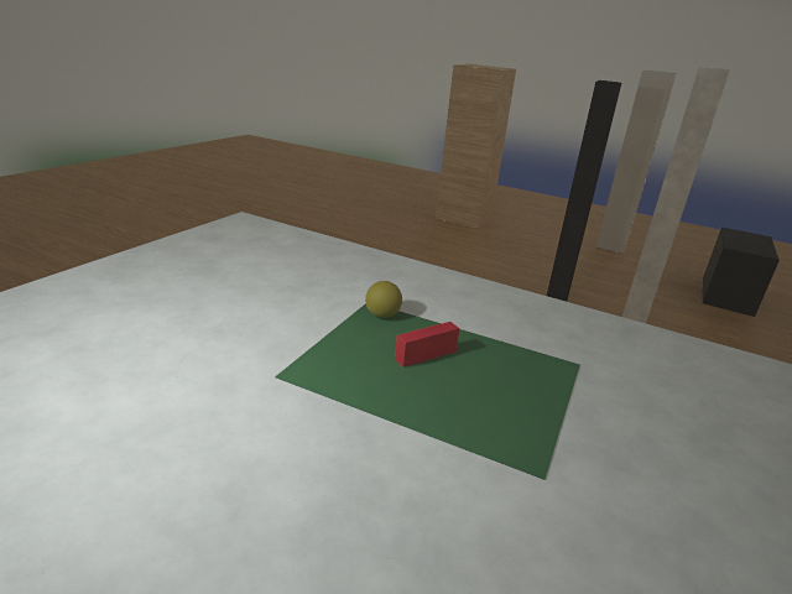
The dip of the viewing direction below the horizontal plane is 27 deg.
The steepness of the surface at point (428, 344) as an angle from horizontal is 90 deg.
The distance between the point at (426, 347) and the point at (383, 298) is 136 millimeters.
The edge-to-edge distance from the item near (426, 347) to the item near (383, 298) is 99 millimeters.
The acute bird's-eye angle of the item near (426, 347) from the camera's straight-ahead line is 55 deg.
